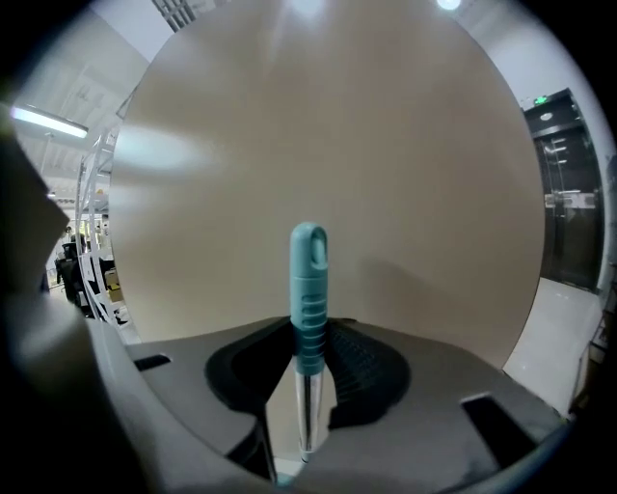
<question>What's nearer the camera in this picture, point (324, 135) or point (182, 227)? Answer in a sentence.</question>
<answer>Point (324, 135) is closest.</answer>
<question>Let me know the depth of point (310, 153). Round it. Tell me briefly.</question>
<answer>About 10 cm from the camera.</answer>
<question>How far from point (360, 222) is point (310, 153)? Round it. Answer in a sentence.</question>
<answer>I'd say 7 cm.</answer>
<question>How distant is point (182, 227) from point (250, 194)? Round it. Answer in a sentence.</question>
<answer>It's about 9 cm.</answer>
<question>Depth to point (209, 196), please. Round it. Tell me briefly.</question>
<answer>12 cm from the camera.</answer>
